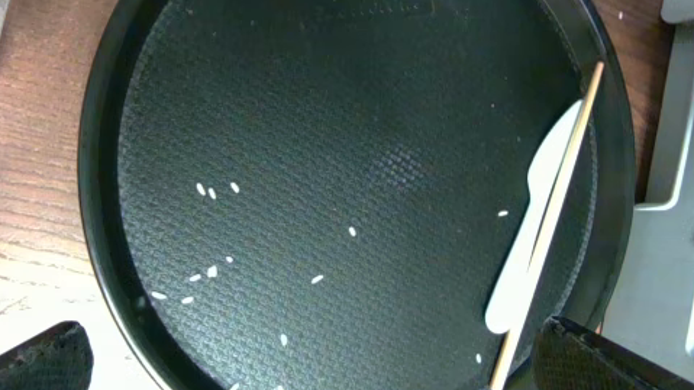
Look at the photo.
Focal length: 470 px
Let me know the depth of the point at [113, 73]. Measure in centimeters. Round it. About 22cm.
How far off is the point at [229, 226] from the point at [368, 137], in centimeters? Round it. About 10cm.
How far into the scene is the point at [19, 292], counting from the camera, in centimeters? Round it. About 22cm.
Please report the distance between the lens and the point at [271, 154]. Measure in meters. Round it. About 0.26m.
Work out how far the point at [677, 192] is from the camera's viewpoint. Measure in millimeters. About 349mm.
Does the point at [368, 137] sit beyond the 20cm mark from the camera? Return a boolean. True
